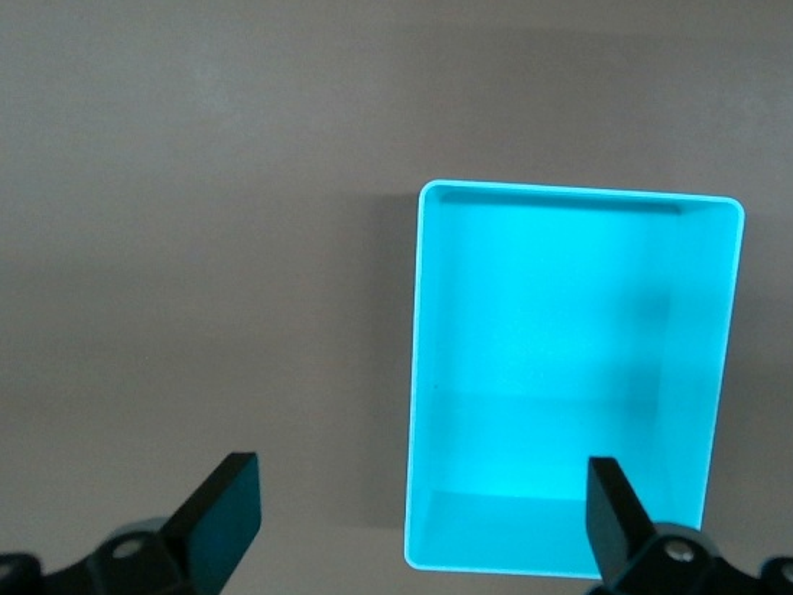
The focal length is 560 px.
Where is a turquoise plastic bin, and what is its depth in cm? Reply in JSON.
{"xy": [572, 306], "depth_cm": 52.2}
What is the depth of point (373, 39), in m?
0.49
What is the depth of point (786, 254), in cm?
51.2
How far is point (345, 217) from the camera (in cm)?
51.1
